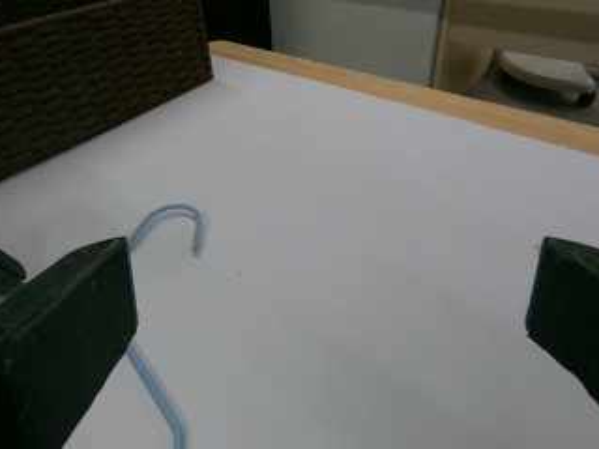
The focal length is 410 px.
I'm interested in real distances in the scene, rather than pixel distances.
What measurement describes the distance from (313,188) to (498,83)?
1629 mm

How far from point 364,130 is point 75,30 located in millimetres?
298

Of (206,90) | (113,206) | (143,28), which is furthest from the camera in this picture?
(206,90)

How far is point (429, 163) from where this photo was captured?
14.29 inches

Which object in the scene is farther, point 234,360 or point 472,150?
point 472,150

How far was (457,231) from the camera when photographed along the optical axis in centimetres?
29.8

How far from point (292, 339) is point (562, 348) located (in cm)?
17.0

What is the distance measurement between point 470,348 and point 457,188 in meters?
0.150

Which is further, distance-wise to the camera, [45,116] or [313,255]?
[45,116]

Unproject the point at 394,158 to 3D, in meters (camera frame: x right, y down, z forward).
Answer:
(0.086, -0.061, 0.373)

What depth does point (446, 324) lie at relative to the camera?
240mm

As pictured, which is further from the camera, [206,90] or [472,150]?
[206,90]

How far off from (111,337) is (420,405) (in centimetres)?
17.4

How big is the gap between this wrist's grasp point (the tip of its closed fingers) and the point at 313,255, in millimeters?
177

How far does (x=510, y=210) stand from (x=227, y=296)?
22.0 centimetres

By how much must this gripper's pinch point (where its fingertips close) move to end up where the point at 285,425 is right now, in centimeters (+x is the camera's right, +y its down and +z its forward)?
(-1.4, 9.2, 9.0)

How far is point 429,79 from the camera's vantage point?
1407mm

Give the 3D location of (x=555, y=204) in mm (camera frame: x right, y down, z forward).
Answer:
(196, -15, 313)

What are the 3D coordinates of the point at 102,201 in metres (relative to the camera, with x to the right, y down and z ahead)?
(-0.173, -0.021, 0.353)

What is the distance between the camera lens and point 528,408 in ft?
0.662

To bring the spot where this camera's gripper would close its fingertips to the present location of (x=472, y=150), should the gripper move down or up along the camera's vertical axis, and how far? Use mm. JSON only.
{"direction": "up", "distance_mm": 76}

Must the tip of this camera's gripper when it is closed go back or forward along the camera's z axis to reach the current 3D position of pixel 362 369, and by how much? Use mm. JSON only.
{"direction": "forward", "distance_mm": 110}

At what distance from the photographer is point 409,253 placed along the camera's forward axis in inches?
11.20

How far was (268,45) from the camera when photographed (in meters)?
1.512

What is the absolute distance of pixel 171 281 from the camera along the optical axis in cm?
27.8

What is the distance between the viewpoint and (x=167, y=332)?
0.248m

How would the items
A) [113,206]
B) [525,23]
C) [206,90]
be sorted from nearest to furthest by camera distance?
[113,206], [206,90], [525,23]
